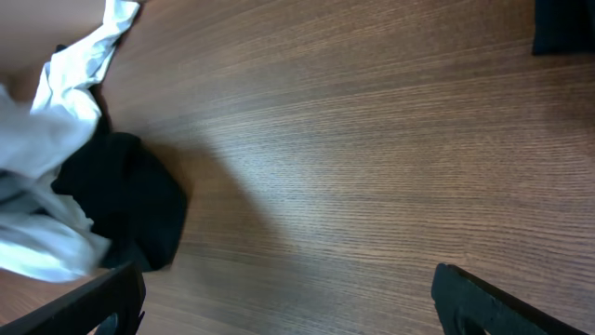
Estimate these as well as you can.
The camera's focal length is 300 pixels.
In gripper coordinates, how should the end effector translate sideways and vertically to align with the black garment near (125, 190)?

Left: 22.1 centimetres / down: 11.7 centimetres.

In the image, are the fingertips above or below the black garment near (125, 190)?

Below.

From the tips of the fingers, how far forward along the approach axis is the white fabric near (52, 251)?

19.4 centimetres.

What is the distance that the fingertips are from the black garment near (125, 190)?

36.5 centimetres.

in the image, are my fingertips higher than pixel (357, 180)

No.

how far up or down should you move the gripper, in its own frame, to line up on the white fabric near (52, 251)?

Down: 15.7 centimetres.

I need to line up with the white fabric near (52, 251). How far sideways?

Left: 27.6 centimetres.

